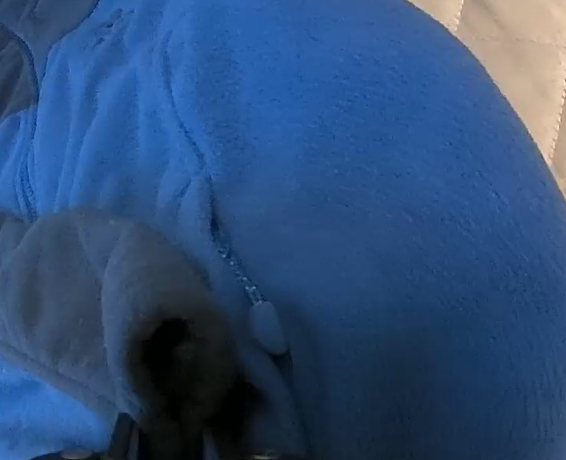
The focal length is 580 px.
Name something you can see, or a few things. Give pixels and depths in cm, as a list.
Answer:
- blue fleece jacket [325,141]: 15.5 cm

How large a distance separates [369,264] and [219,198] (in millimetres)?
58

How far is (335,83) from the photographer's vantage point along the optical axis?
155mm

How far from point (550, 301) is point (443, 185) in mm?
38

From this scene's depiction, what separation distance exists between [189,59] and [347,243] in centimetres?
8.8

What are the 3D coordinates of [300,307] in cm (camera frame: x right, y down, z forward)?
(0.5, 2.0, 14.7)

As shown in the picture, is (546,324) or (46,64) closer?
(546,324)

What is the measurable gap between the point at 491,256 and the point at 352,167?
1.71 inches

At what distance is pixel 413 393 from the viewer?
12.9cm

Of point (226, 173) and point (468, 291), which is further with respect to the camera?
point (226, 173)

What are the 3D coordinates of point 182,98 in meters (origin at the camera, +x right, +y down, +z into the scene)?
(-0.034, -0.046, 0.196)

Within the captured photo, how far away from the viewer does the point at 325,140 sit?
0.15 meters

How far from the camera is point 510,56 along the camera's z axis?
0.17m

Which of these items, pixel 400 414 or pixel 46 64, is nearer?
pixel 400 414

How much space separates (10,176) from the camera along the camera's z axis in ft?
1.20

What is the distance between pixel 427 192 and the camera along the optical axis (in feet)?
0.45

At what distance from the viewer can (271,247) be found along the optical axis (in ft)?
0.52

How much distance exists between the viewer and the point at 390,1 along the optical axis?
0.16 metres
